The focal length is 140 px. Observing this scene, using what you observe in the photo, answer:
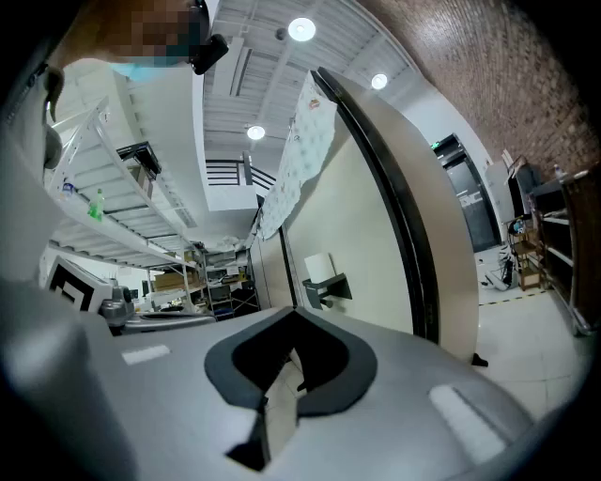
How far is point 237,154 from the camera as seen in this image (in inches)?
155.77

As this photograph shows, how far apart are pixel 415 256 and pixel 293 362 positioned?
170.4 cm

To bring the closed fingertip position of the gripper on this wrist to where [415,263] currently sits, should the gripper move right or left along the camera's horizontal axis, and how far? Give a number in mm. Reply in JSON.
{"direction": "right", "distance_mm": 240}

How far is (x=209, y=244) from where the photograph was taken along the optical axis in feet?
10.736

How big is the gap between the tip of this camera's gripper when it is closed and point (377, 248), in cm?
28.8

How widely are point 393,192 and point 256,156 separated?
489.0cm

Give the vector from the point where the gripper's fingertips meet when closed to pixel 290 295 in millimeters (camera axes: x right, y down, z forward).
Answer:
(-55, 394, 948)

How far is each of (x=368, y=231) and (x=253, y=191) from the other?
3038 millimetres

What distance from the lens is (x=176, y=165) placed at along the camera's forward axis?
130.6 centimetres

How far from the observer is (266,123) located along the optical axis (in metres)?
3.557

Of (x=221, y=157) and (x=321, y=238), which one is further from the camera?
(x=221, y=157)

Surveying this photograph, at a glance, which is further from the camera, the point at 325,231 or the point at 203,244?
the point at 203,244

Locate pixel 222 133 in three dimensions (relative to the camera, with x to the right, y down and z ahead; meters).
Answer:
(-2.369, -3.226, 3.501)

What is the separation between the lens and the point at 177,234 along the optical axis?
1.647 meters

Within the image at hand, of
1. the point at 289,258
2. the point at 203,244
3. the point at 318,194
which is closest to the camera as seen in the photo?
the point at 318,194

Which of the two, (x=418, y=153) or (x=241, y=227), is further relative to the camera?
(x=241, y=227)

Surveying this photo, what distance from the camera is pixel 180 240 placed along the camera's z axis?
5.700 ft

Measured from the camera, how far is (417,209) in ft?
0.753

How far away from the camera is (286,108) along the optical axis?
320.2cm

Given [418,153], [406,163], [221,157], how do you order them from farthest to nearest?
[221,157]
[406,163]
[418,153]

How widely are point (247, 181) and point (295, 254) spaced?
9.158 feet

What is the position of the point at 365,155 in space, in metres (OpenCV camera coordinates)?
(0.159, -0.195, 0.290)

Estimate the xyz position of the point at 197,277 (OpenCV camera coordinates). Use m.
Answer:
(-1.927, 0.759, 2.327)

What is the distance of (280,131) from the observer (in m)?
3.878

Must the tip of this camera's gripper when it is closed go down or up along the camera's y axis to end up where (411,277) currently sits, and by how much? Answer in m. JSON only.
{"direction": "down", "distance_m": 0.027}

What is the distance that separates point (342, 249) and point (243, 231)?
143.76 inches

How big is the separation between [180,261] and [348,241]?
2.034 m
